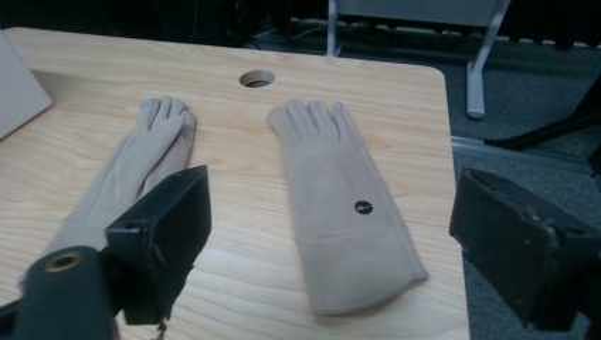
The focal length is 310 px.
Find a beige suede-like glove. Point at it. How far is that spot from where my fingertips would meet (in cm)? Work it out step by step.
Where the fingertips would meet: pixel (324, 187), depth ≈ 11.2 cm
Beige suede-like glove: pixel (362, 264), depth ≈ 22.7 cm
Forward = object depth - fingertip depth = 22.7 - 11.2 = 11.5 cm
Right of the fingertips ≈ 3.7 cm
Down from the fingertips ≈ 6.3 cm
Distance = sqrt(forward^2 + right^2 + down^2) = sqrt(11.5^2 + 3.7^2 + 6.3^2) = 13.6 cm
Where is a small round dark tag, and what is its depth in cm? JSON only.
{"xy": [363, 207], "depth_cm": 25.2}
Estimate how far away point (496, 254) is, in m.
0.075
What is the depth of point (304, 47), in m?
1.841
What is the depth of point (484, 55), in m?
1.457
